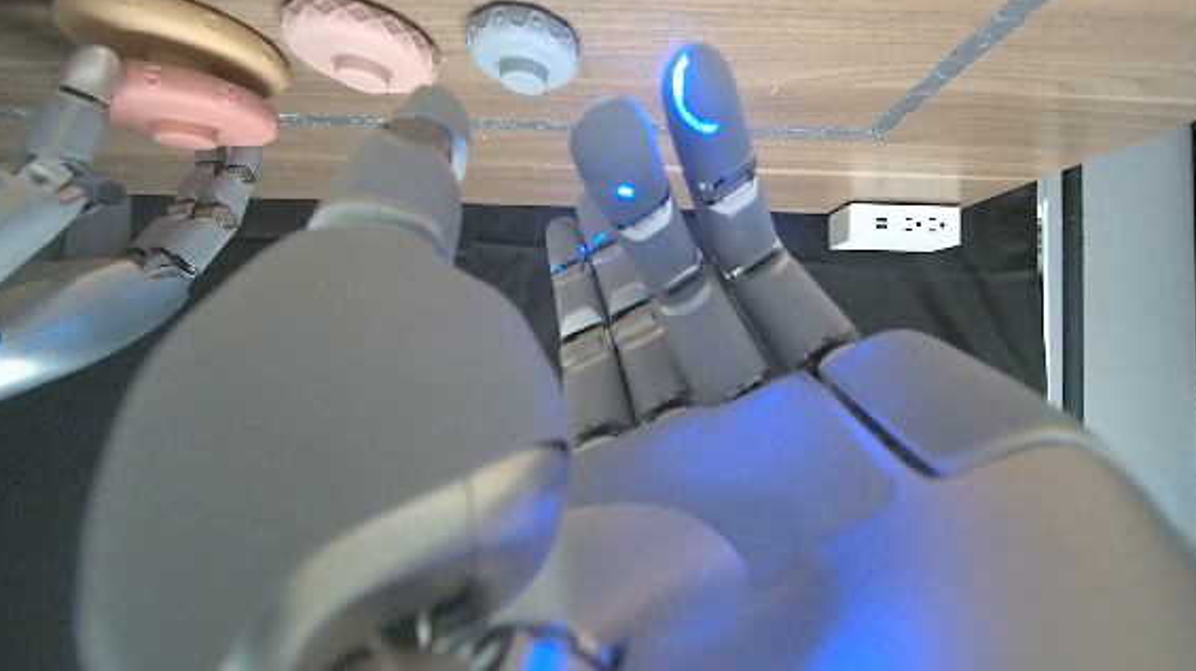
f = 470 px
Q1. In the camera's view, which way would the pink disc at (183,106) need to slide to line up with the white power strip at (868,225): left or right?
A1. right

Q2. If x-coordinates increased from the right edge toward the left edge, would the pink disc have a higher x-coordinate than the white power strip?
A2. yes

